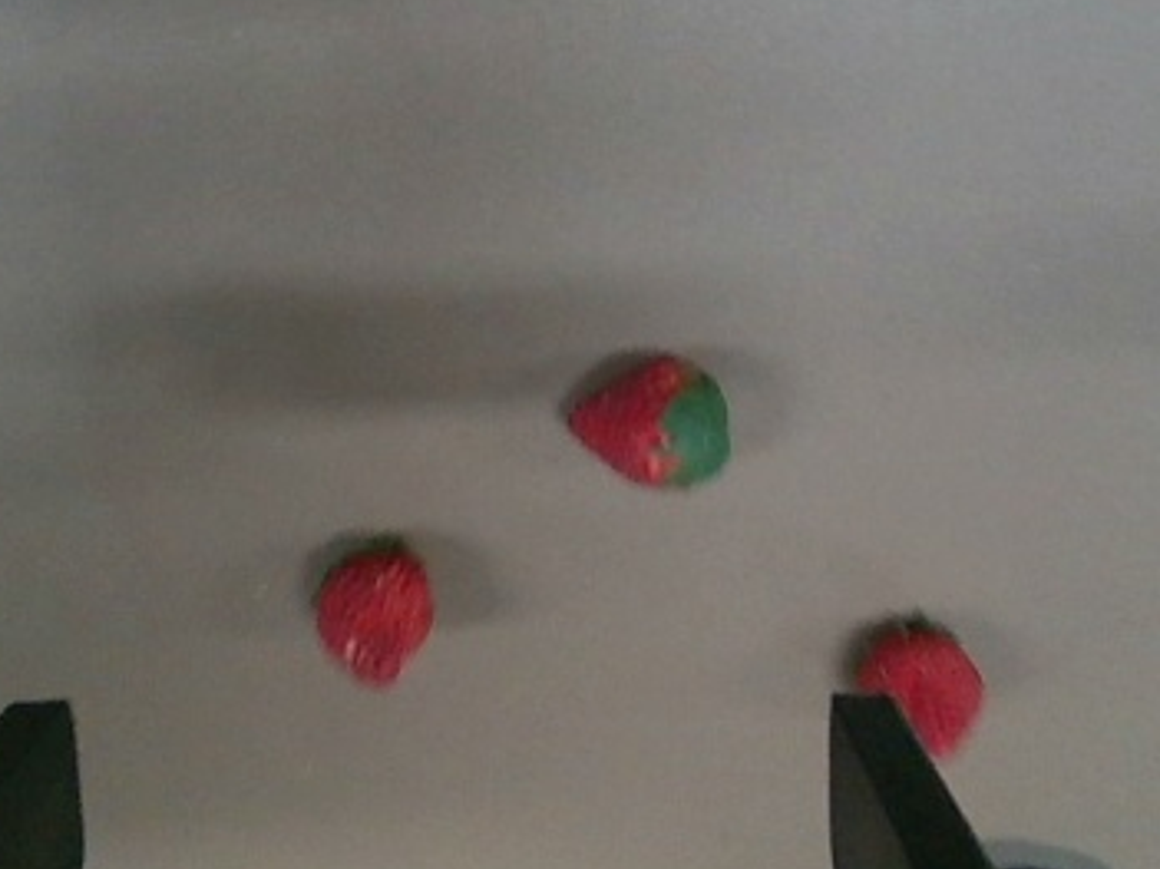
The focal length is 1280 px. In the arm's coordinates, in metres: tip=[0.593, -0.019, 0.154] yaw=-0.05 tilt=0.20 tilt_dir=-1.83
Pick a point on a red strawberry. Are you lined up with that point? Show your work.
Red strawberry: at (917, 665)
Spot straight below the gripper: (516, 303)
Offset right in the image: about 0.101 m
Offset up in the image: about -0.091 m
Image right, in the arm's axes = (cos(yaw), sin(yaw)) = (cos(-0.05), sin(-0.05)) = (0.999, -0.050)
Image up, in the arm's axes = (-sin(yaw), cos(yaw)) = (0.050, 0.999)
Move = offset right * image right + offset up * image up = 0.101 * (0.999, -0.050) + (-0.091) * (0.050, 0.999) = (0.096, -0.096) m
Goal = tip + move = (0.593, -0.019) + (0.096, -0.096) = (0.689, -0.115) m
Length of the move = sqrt(0.096^2 + (-0.096)^2) = 0.136 m
Lined up (within 0.02 m)? 0.136 >= 0.02, so no
